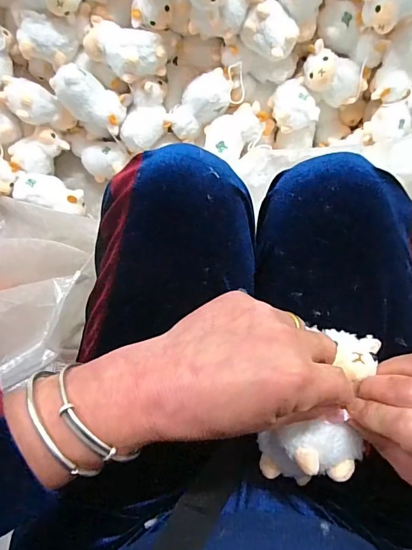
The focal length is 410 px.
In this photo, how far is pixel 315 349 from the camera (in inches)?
9.34

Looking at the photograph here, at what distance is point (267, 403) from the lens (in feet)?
0.69

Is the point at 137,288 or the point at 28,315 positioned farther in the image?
the point at 28,315

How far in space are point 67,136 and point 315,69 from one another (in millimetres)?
434

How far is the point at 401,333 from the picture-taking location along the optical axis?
31.3 centimetres

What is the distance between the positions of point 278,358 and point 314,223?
13.8 centimetres

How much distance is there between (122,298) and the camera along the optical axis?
31.1 cm

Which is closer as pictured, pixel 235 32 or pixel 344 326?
pixel 344 326

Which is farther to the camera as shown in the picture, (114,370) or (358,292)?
(358,292)

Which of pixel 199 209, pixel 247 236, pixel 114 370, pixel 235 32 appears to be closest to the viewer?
pixel 114 370

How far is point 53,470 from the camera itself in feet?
0.69

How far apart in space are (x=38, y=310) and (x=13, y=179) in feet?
0.97

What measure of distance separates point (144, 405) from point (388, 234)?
21.9cm

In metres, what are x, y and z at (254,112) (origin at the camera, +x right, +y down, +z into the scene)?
(0.078, -0.264, 0.667)

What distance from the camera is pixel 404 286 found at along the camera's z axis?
31.7cm

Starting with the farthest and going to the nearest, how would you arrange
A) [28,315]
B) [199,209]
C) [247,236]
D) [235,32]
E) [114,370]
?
[235,32]
[28,315]
[247,236]
[199,209]
[114,370]

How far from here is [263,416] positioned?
0.22 meters

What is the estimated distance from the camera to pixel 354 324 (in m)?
0.31

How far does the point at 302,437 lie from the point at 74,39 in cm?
66.7

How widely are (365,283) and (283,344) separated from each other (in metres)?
0.12

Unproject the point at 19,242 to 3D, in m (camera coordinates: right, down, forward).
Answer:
(-0.255, -0.045, 0.561)

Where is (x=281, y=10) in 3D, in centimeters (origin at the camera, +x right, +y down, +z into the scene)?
(11.0, -38.4, 59.6)

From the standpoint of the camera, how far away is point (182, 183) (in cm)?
30.5
